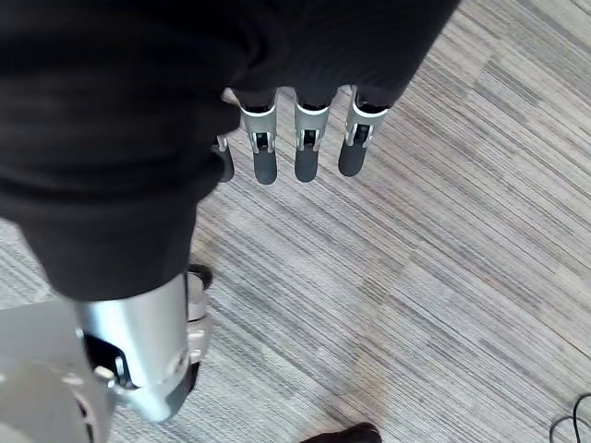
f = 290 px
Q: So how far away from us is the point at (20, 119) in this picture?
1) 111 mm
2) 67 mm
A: 2
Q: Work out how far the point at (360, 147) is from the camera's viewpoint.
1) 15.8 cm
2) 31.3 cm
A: 1
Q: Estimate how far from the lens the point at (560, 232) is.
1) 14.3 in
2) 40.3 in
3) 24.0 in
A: 3
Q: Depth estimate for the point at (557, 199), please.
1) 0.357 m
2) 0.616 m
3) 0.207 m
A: 2
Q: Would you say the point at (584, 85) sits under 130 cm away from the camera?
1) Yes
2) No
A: 1
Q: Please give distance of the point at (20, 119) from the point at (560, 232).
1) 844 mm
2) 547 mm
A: 1
